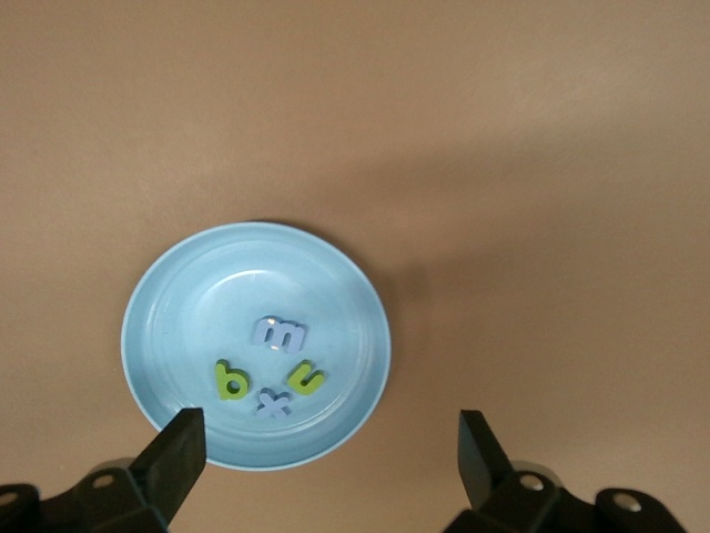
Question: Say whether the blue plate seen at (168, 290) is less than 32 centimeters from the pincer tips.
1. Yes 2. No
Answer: 1

